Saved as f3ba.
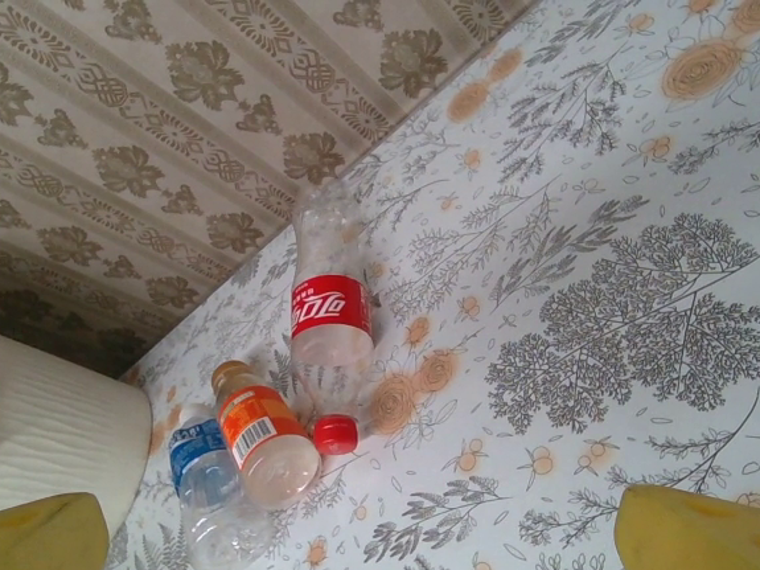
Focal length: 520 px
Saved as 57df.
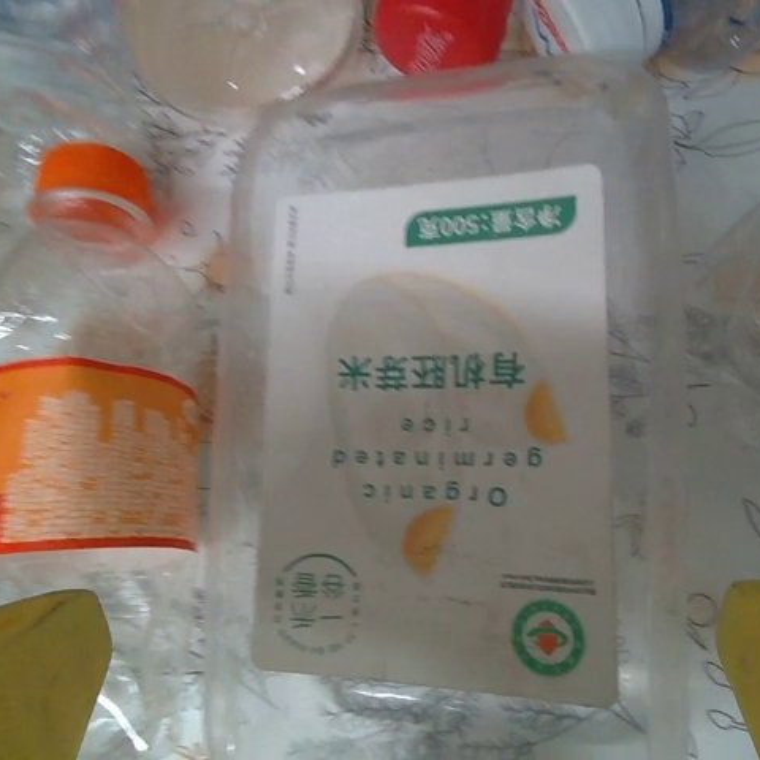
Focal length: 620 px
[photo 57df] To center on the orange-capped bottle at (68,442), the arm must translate left.
